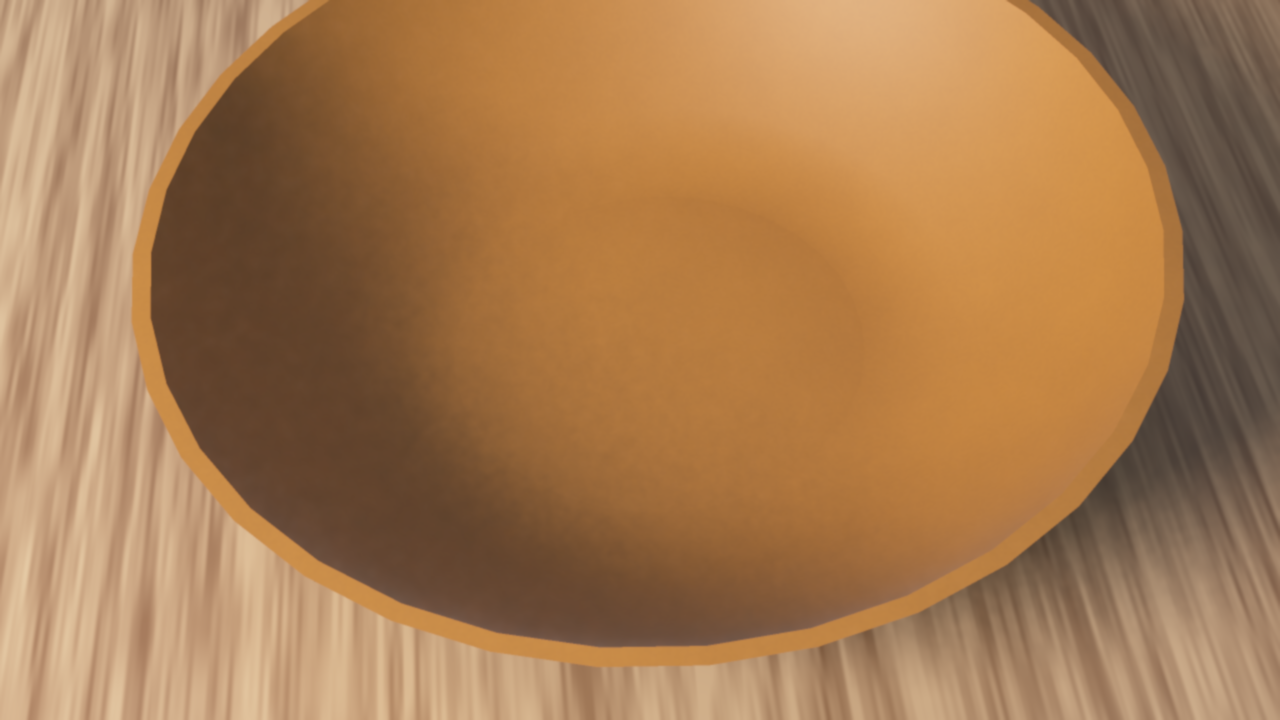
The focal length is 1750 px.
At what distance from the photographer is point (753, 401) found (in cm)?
30.7

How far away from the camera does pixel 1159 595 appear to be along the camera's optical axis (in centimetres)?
28.4

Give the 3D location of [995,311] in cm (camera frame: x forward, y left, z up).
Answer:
(30.7, -6.2, 0.9)

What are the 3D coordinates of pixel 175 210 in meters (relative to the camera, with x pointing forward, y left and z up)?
(0.296, 0.079, 0.025)

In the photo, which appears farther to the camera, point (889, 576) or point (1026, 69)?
point (1026, 69)

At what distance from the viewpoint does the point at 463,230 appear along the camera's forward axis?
335 mm

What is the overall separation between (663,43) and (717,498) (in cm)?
10.1

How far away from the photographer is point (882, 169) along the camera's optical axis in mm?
333

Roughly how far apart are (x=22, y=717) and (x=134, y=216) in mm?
110

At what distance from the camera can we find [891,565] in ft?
0.87

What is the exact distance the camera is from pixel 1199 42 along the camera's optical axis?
36.8 cm

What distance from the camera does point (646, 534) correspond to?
0.29 metres

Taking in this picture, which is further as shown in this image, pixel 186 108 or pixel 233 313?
pixel 186 108

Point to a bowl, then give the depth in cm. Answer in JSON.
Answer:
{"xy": [656, 309], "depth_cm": 32.1}

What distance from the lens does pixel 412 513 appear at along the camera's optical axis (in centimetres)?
28.6

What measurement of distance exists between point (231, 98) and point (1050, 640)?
169 mm

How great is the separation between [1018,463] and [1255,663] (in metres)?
0.05

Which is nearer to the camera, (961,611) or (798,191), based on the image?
(961,611)
